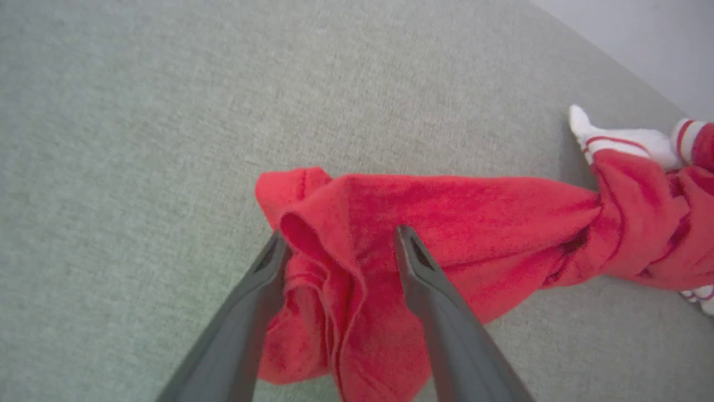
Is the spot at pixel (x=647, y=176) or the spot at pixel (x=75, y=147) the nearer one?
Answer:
Of the spot at pixel (x=647, y=176) and the spot at pixel (x=75, y=147), the shallower in depth is the spot at pixel (x=75, y=147).
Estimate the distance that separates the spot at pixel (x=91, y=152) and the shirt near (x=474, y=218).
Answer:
Measured point to point, the spot at pixel (x=91, y=152) and the shirt near (x=474, y=218) are 17.1 cm apart.
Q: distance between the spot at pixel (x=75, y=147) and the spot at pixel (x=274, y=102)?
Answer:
The actual distance between the spot at pixel (x=75, y=147) and the spot at pixel (x=274, y=102) is close to 8.8 cm.
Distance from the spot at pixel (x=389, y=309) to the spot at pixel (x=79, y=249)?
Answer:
The 3D distance between the spot at pixel (x=79, y=249) and the spot at pixel (x=389, y=309) comes to 12.6 cm.
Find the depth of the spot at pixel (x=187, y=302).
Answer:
The range from the camera to the spot at pixel (x=187, y=302) is 10.9 cm.
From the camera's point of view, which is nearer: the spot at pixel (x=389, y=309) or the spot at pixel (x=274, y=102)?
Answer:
For the spot at pixel (x=389, y=309) versus the spot at pixel (x=274, y=102), closer to the camera is the spot at pixel (x=389, y=309).
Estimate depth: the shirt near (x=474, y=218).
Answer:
The image puts the shirt near (x=474, y=218) at a depth of 12.5 cm.
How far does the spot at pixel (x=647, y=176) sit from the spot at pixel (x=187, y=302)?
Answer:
From the spot at pixel (x=187, y=302) to the spot at pixel (x=647, y=176) it is 23.1 cm.
